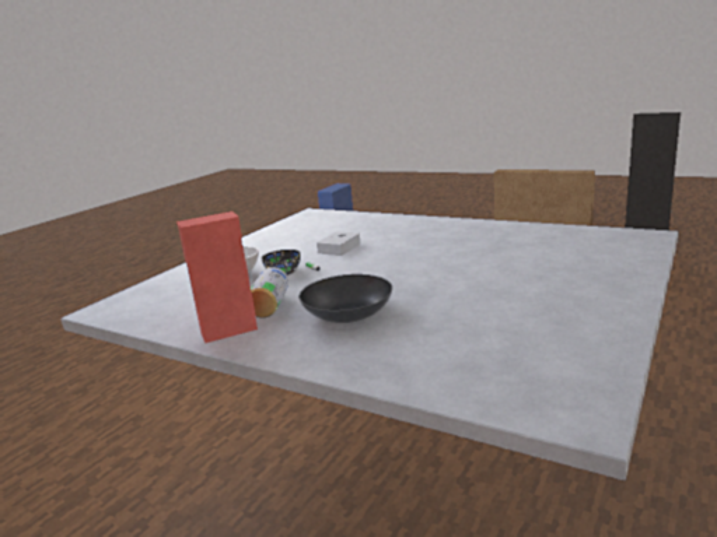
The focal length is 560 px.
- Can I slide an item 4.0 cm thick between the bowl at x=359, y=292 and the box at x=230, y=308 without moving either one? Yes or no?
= yes
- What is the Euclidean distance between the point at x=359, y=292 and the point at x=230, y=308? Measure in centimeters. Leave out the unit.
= 26.9
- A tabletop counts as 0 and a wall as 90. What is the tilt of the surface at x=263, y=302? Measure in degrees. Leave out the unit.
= 90
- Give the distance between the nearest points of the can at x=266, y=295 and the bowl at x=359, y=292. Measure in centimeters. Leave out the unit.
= 4.8
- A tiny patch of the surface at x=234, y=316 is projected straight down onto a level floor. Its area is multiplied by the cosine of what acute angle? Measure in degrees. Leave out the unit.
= 90
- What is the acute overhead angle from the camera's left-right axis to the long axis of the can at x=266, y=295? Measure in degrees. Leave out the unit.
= 85
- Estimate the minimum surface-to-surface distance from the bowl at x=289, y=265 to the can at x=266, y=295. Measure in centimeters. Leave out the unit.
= 9.3
